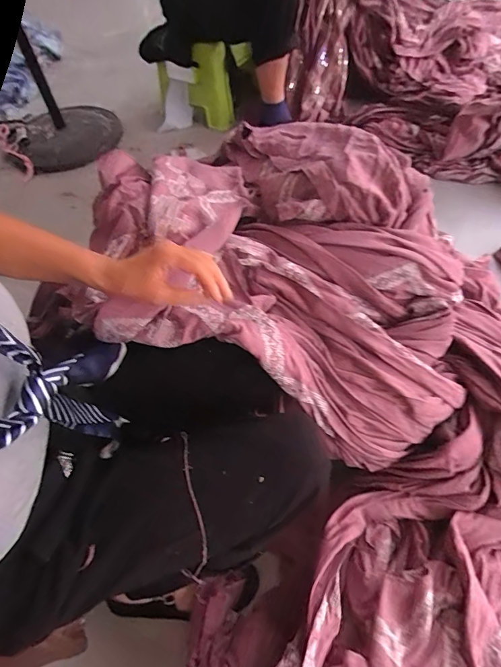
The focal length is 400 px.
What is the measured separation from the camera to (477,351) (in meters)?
0.624

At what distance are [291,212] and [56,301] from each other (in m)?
0.371

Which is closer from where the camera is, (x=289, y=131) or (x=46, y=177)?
(x=289, y=131)

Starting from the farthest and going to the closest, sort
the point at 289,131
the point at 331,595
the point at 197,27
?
the point at 197,27, the point at 289,131, the point at 331,595

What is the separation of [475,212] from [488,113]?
0.834ft

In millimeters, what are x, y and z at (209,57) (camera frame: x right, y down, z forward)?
(-129, -877, 1266)

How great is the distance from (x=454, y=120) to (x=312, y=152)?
68.8 cm

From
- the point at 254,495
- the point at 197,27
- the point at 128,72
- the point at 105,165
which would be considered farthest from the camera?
the point at 128,72

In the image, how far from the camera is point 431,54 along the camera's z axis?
4.225ft

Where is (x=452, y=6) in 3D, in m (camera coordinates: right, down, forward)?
(0.682, -1.109, 1.351)

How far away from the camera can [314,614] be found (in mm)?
505

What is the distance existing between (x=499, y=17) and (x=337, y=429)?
74.59 inches

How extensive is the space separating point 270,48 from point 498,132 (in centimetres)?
68.8

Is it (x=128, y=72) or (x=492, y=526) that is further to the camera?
(x=128, y=72)

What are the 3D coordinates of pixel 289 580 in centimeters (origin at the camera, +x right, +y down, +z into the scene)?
(6.0, 38.5, 62.0)

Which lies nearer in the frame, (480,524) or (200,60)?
(480,524)

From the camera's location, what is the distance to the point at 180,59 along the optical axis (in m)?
1.300

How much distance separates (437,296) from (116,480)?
509 millimetres

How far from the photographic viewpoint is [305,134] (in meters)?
0.769

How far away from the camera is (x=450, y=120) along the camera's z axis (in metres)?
1.141

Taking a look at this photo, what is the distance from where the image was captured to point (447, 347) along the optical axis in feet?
2.035

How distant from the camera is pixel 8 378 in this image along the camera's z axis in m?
0.285

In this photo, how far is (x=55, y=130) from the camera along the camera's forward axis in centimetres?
136.4
